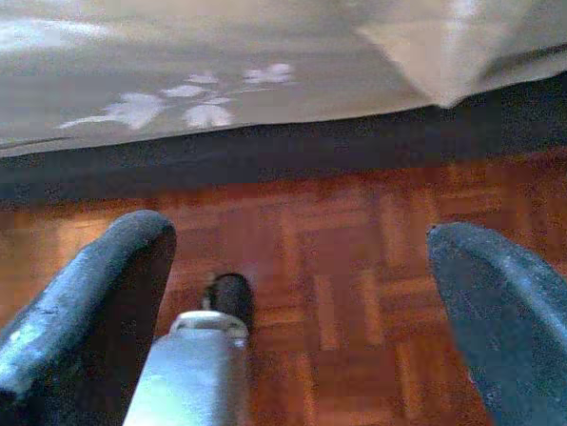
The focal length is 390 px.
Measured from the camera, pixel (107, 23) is 263 mm away.
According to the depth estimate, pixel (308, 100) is 370 mm from the camera.
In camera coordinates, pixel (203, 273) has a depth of 677 mm.
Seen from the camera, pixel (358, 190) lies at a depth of 680 mm.
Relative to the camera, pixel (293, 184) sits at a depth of 680 mm.
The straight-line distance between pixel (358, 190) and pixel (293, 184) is 115 mm.
